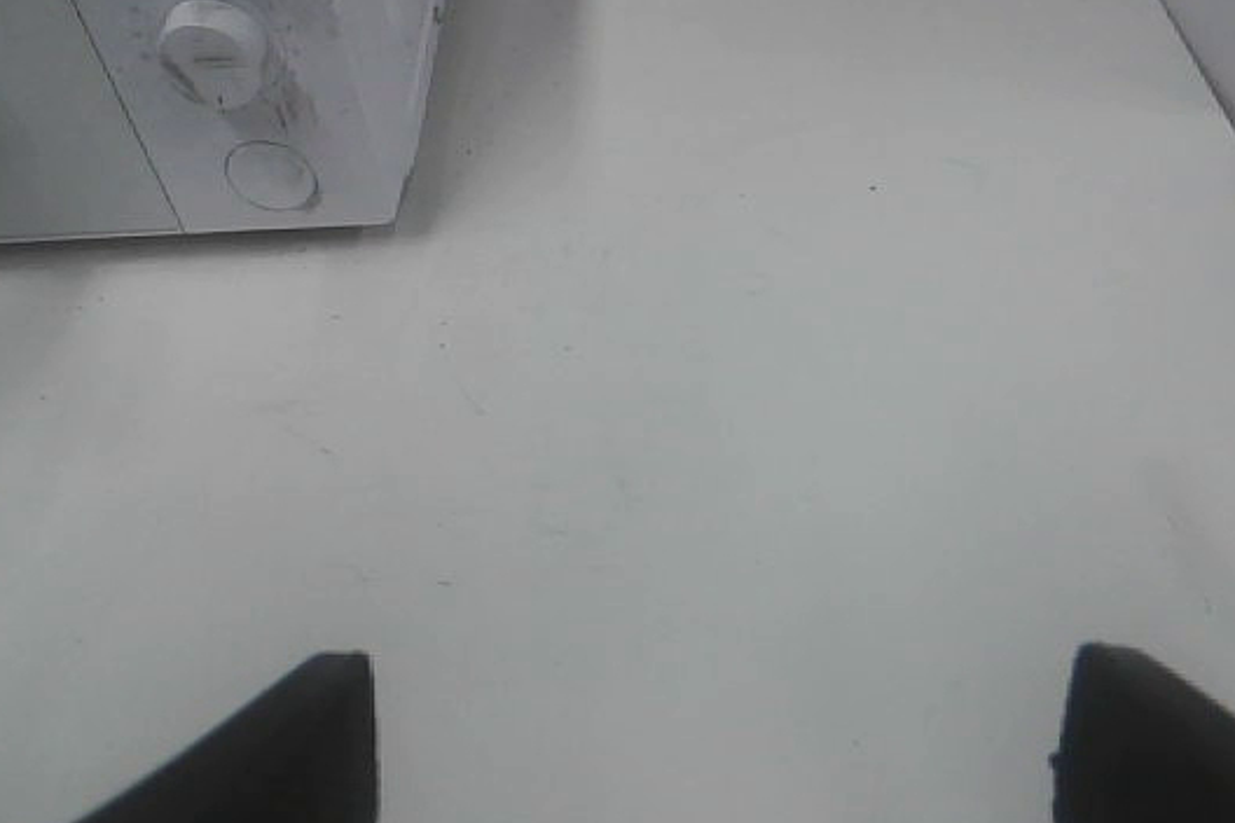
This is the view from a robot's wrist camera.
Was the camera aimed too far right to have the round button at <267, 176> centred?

Yes.

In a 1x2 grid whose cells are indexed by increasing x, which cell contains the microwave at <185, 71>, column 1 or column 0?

Column 0.

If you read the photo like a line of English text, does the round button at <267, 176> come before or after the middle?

Before.

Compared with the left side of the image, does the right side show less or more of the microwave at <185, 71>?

Less.

